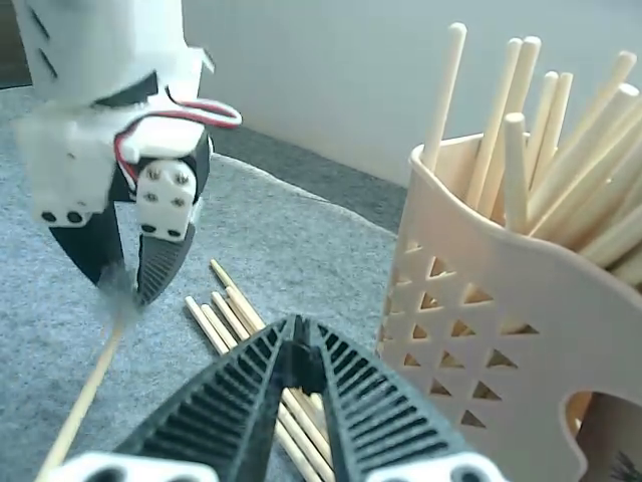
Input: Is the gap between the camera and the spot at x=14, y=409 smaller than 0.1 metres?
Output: No.
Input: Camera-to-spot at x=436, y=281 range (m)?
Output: 0.159
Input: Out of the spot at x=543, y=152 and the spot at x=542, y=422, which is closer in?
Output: spot at x=542, y=422
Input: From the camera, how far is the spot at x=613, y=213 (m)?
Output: 0.116
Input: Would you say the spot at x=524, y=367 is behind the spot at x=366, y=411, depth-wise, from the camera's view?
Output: Yes.
